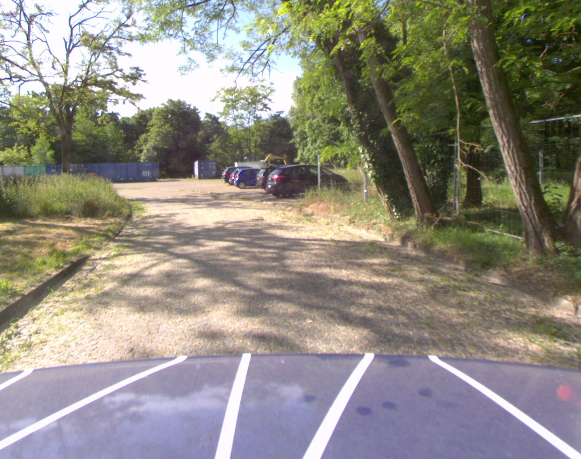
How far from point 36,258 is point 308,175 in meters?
13.5

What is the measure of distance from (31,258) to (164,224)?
4.73 m

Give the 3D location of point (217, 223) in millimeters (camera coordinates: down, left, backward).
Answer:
(-211, 2304, -11198)

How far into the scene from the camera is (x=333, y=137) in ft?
127

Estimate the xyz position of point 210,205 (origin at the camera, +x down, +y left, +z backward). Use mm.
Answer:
(-1131, 3769, -16634)

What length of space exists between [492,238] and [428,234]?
1.03 meters

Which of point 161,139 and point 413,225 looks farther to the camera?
point 161,139

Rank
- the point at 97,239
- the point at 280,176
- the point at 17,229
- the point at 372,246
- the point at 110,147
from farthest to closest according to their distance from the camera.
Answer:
the point at 110,147 → the point at 280,176 → the point at 17,229 → the point at 97,239 → the point at 372,246

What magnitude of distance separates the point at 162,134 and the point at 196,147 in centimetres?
603

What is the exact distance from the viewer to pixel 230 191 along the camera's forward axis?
24.8 metres

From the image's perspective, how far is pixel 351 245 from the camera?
7.84 meters

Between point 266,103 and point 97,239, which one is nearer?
point 97,239

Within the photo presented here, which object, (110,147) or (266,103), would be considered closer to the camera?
(266,103)

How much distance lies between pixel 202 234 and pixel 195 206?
715 centimetres

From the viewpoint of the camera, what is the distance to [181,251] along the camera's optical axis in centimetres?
760

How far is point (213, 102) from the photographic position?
13.1 meters

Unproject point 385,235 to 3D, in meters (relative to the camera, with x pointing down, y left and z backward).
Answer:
(0.09, -2.00, -8.18)

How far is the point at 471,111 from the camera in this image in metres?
5.86

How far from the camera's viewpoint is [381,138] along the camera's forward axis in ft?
27.7

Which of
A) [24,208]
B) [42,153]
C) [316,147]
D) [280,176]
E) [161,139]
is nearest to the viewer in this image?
[24,208]

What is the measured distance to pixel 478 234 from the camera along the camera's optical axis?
6934mm

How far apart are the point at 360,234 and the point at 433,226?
91.6 inches

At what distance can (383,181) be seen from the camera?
824 centimetres
